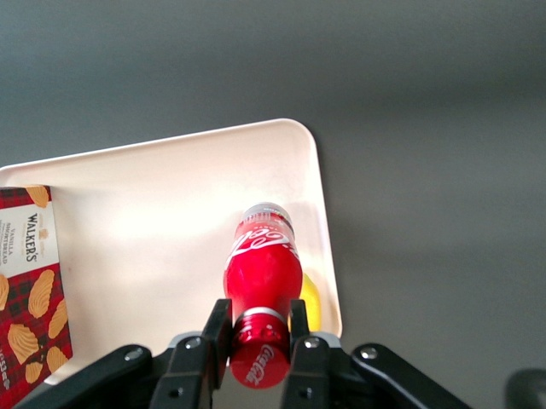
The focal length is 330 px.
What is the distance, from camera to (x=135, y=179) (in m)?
0.365

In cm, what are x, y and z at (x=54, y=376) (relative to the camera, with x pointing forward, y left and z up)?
(39.6, 27.1, -20.9)

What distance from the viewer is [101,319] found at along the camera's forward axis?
1.262ft

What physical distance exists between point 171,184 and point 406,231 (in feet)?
0.864

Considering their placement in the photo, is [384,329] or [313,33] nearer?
[313,33]

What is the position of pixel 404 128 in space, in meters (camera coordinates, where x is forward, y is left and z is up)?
(0.348, -0.136, 0.082)

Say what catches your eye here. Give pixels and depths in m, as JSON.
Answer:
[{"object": "cream-white tray", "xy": [153, 212], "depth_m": 0.368}, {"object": "long red biscuit box", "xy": [31, 289], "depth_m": 0.335}, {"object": "coke bottle", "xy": [263, 273], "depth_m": 0.163}]

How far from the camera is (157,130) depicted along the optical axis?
359 mm

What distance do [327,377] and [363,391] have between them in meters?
0.017

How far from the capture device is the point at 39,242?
1.149 feet

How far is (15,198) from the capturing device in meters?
0.322

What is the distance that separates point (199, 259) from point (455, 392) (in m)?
0.334

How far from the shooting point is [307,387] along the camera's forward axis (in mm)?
79

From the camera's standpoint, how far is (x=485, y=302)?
1.193ft

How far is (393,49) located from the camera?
340 mm

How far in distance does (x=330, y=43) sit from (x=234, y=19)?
0.344 ft

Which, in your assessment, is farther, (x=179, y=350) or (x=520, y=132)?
(x=520, y=132)

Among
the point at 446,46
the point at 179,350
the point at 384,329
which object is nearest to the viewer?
the point at 179,350
